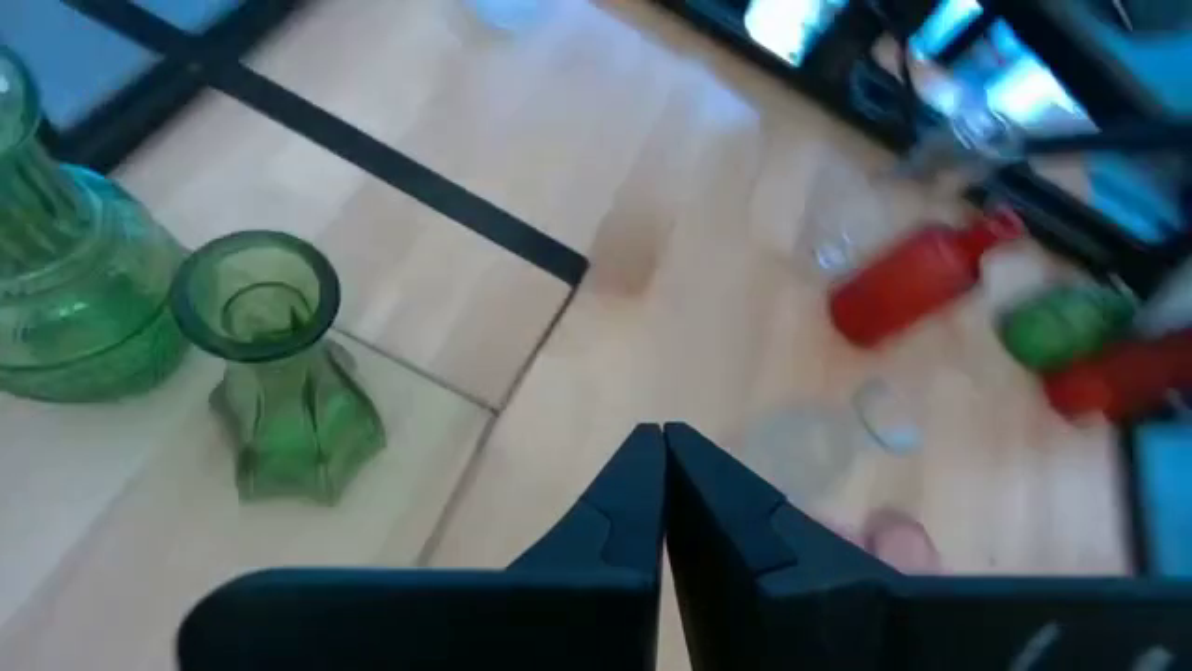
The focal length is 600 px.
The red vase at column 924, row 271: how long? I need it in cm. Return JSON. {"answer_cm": 13.2}
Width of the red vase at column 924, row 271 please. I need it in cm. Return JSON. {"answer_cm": 4.9}
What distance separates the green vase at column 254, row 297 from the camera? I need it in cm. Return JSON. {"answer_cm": 15.9}
